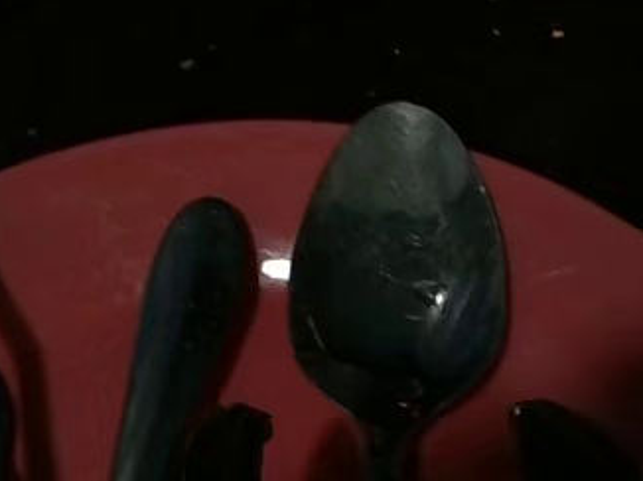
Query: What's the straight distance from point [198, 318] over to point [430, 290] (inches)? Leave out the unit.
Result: 1.6
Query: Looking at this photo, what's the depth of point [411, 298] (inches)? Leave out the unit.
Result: 5.3
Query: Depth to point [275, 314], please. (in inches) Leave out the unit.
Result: 5.8
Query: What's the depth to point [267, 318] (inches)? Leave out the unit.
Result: 5.8
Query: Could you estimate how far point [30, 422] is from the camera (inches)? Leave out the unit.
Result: 5.5
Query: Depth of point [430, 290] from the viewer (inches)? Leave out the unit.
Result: 5.3
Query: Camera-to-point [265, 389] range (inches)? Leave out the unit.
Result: 5.5
